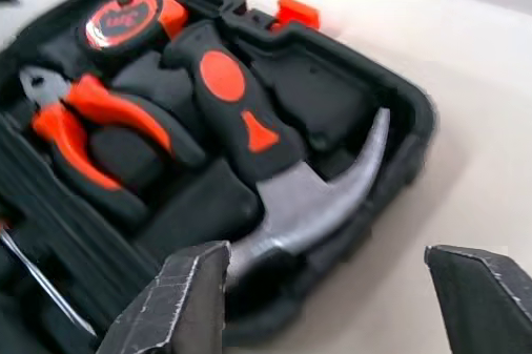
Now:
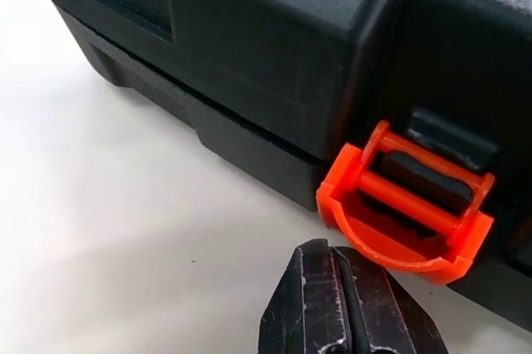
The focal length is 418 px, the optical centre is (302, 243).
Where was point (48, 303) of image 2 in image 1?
out of view
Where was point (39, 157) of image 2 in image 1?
out of view
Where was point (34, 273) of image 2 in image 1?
out of view
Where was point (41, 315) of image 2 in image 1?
out of view
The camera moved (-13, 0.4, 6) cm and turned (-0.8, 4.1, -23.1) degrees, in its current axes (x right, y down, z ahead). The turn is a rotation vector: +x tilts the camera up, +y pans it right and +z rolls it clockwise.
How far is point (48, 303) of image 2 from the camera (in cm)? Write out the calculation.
In image 1: out of view, so can't triangulate
Depth by eye ≈ 9.8 cm
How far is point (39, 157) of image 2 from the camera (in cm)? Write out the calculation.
In image 1: out of view, so can't triangulate
Depth by eye ≈ 11.6 cm
